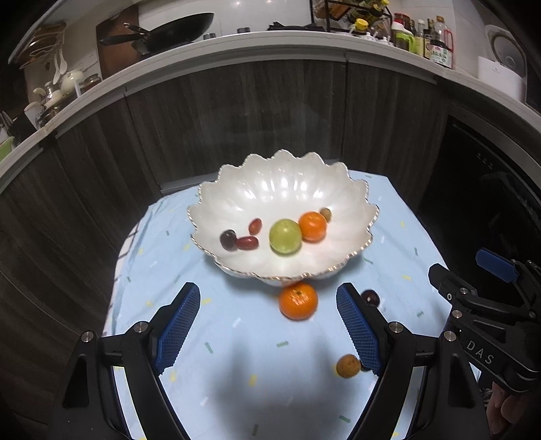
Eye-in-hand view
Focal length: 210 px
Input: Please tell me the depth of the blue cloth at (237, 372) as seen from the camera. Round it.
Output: approximately 20 centimetres
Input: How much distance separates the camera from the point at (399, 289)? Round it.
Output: approximately 25 centimetres
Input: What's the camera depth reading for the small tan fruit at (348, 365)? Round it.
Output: approximately 18 centimetres
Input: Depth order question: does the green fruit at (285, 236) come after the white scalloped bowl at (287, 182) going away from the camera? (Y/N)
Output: N
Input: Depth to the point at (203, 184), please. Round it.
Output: approximately 34 centimetres
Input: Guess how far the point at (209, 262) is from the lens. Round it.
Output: approximately 31 centimetres
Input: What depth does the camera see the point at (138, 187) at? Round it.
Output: approximately 59 centimetres
